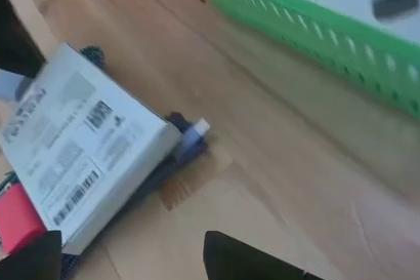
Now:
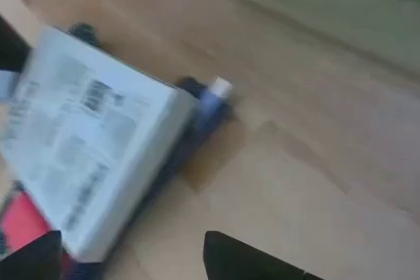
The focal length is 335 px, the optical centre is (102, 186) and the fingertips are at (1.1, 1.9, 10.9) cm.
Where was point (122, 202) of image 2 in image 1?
[107, 207]
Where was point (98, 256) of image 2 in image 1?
[79, 251]
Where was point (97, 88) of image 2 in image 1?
[101, 108]
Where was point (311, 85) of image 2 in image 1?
[271, 139]
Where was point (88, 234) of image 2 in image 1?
[75, 230]
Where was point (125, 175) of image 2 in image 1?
[115, 185]
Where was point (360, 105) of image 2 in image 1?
[303, 162]
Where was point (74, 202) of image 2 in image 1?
[66, 201]
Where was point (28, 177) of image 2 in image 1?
[24, 172]
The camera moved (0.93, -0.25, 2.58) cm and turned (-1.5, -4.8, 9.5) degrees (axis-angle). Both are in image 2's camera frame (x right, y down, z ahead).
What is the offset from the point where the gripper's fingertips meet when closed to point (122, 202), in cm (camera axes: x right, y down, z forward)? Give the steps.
In image 1: (107, 207)
Lens distortion: small
Corrected for the turn = (107, 207) rotated by (1.5, 4.8, -9.5) degrees = (138, 195)
Disparity in x = 138 - 122 = 16 px
Pixels from centre = 138 - 102 = 36 px
Depth = (focal length × move right - pixels from centre × move ahead) / disparity = (335 × 0.93 - 36 × 2.58) / 16 = (311.55 - 92.88) / 16 = 218.67 / 16 = 13.7 cm
Right of the camera = (x - centre x) × depth / focal length = (122 - 102) × 13.7 / 335 = 0.8 cm
Down from the camera = (y - centre y) × depth / focal length = (202 - 186) × 13.7 / 335 = 0.7 cm
From the fingertips = (right, down, depth) - fingertips = (0.8, 0.7, 13.7) - (1.1, 1.9, 10.9) = (-0.3, -1.2, 2.8) cm
If I closed now, would that point be between the fingertips? no
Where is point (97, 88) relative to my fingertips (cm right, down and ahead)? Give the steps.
In image 1: (101, 108)
Lens distortion: small
Corrected for the turn = (101, 108) rotated by (1.5, 4.8, -9.5) degrees = (115, 98)
Disparity in x = 115 - 97 = 18 px
Pixels from centre = 115 - 102 = 13 px
Depth = (focal length × move right - pixels from centre × move ahead) / disparity = (335 × 0.93 - 13 × 2.58) / 18 = (311.55 - 33.54) / 18 = 278.01 / 18 = 15.4 cm
Right of the camera = (x - centre x) × depth / focal length = (97 - 102) × 15.4 / 335 = -0.2 cm
Down from the camera = (y - centre y) × depth / focal length = (88 - 186) × 15.4 / 335 = -4.5 cm
From the fingertips = (right, down, depth) - fingertips = (-0.2, -4.5, 15.4) - (1.1, 1.9, 10.9) = (-1.3, -6.4, 4.5) cm
If I closed now, would that point be between the fingertips? no
